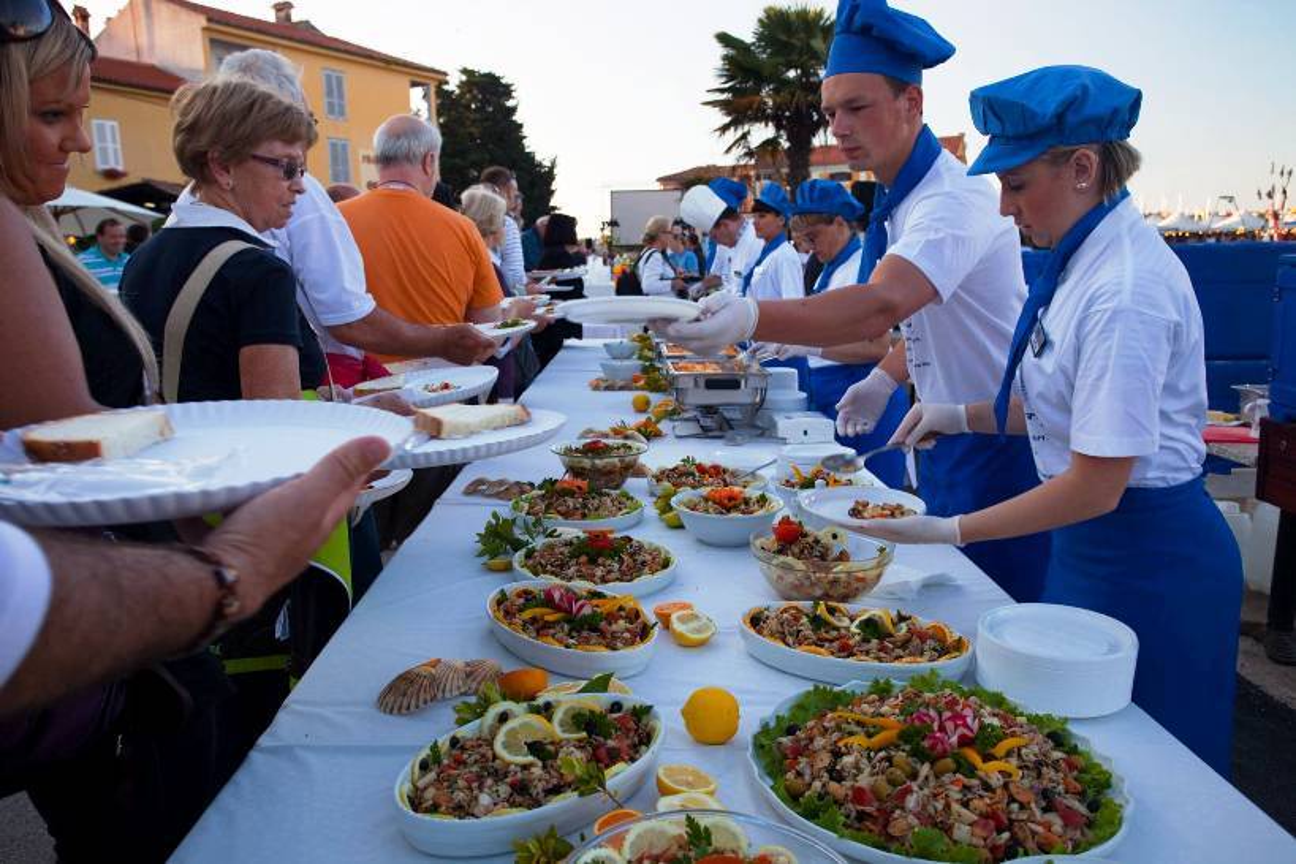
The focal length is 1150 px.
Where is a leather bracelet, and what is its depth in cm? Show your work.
Position in the image: (223, 597)
Edge pixels: (214, 554), (219, 636)
Size in the image = √((219 − 214)² + (636 − 554)²) = 82 px
Physical size ≈ 5.7 cm
Distance = focal length × physical size / size in the image = 1150 × 5.7 / 82 = 79.9 cm
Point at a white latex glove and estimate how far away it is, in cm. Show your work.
Position in the image: (714, 325)
Edge pixels: (666, 337), (758, 310)
Size in the image = √((758 − 666)² + (337 − 310)²) = 96 px
Physical size ≈ 14.8 cm
Distance = focal length × physical size / size in the image = 1150 × 14.8 / 96 = 177.3 cm
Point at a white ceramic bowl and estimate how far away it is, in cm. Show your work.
Position in the image: (529, 820)
Edge pixels: (409, 839), (655, 757)
Size in the image = √((655 − 409)² + (839 − 757)²) = 259 px
Physical size ≈ 24.3 cm
Distance = focal length × physical size / size in the image = 1150 × 24.3 / 259 = 107.9 cm
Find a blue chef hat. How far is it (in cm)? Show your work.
Position in the image: (1049, 114)
Edge pixels: (977, 128), (1141, 94)
Size in the image = √((1141 − 977)² + (128 − 94)²) = 167 px
Physical size ≈ 22.0 cm
Distance = focal length × physical size / size in the image = 1150 × 22.0 / 167 = 151.5 cm
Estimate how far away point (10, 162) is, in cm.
114.2
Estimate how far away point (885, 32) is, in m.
1.97
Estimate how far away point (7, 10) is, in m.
1.06
